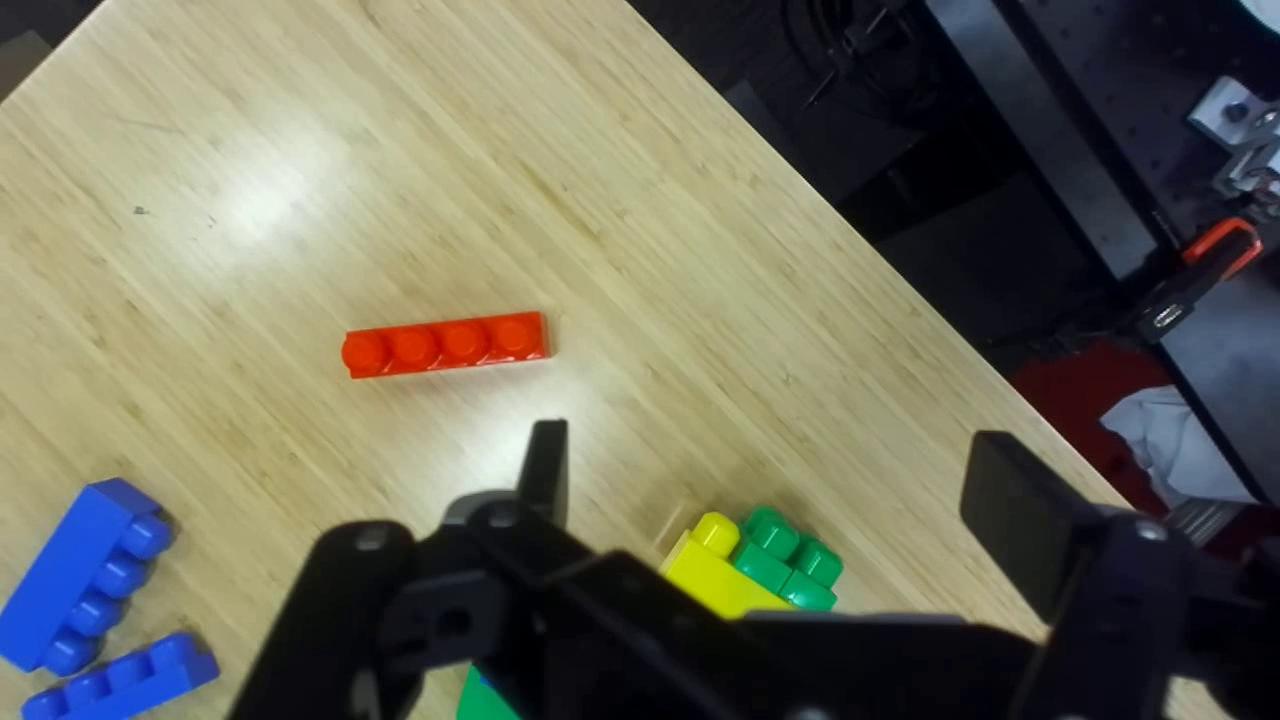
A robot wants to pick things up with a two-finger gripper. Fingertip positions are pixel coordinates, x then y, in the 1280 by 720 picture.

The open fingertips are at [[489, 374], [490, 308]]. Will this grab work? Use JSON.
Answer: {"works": true}

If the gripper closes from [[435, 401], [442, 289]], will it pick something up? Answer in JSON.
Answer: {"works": true}

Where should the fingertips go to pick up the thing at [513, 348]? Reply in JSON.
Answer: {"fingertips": [[451, 307], [459, 382]]}

